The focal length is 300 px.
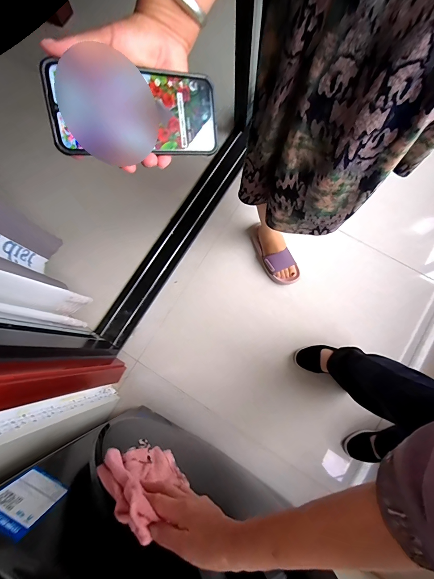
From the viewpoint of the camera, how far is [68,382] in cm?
79.9

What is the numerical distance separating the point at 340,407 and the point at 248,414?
311 millimetres

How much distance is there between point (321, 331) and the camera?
1.031 meters

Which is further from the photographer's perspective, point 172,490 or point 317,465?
point 317,465

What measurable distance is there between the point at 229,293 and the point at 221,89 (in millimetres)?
725

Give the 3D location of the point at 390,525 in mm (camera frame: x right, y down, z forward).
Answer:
(157, 213, 269)

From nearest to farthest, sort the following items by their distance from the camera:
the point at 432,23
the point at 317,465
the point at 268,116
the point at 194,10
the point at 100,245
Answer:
the point at 194,10 → the point at 432,23 → the point at 268,116 → the point at 317,465 → the point at 100,245

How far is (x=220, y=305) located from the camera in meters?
1.073

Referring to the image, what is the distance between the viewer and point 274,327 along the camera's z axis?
41.68 inches

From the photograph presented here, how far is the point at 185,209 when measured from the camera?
118.0 cm

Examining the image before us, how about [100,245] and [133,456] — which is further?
[100,245]

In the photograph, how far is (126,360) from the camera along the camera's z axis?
3.457 ft

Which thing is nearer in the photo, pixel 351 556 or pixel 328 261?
pixel 351 556

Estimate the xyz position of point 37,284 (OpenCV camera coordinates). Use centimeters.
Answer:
(-47.7, -1.4, 79.3)

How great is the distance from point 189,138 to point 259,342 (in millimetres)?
842

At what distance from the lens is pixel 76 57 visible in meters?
0.244

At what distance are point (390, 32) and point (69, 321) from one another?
3.197 ft

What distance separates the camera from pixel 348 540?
0.979 feet

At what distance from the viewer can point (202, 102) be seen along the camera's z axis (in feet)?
1.027

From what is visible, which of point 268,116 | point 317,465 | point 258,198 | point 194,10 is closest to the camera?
point 194,10

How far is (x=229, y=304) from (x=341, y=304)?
38.9 centimetres

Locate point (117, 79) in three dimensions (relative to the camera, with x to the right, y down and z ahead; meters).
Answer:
(-0.088, -0.186, 0.264)

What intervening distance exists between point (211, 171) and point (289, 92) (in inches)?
28.87
